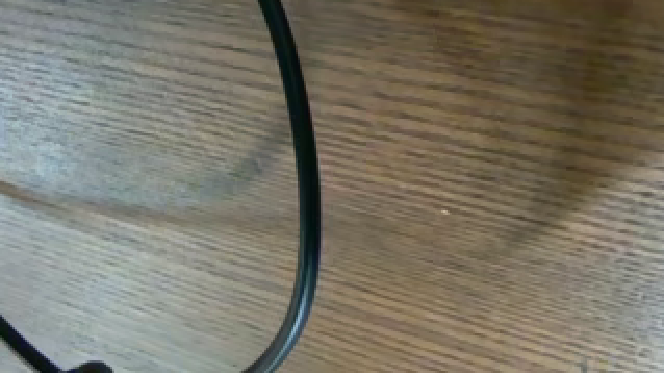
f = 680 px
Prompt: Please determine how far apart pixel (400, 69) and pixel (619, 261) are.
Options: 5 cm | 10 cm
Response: 5 cm

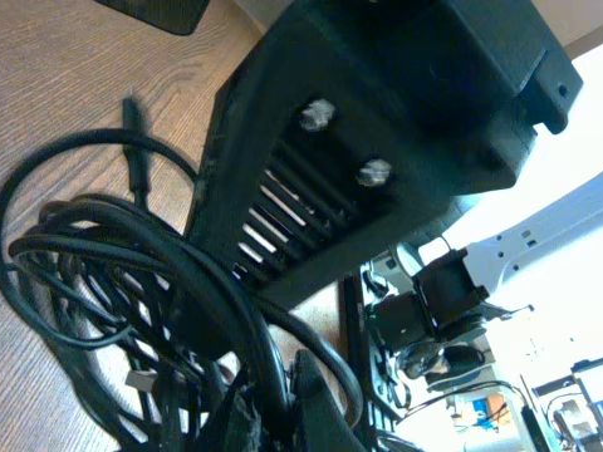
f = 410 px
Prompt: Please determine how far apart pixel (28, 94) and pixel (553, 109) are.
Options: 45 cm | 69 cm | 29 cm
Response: 29 cm

